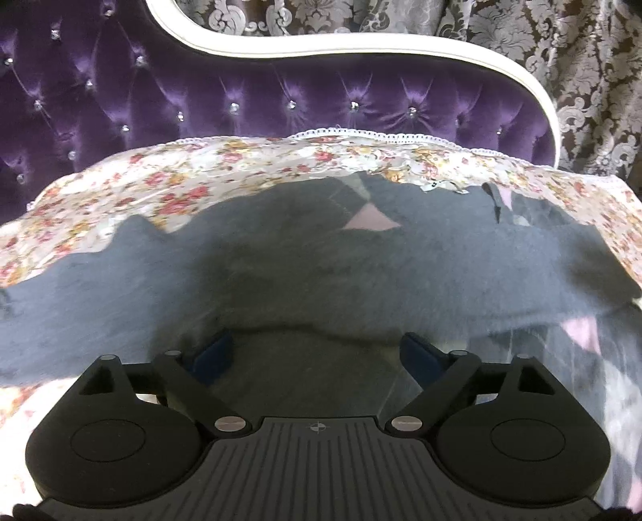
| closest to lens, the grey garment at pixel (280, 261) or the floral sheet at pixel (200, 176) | The grey garment. |
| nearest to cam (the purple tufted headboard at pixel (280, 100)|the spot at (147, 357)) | The spot at (147, 357). |
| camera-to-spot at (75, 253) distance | 190 mm. |
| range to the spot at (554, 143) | 441 mm. |
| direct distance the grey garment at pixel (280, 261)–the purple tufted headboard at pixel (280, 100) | 322 mm. |
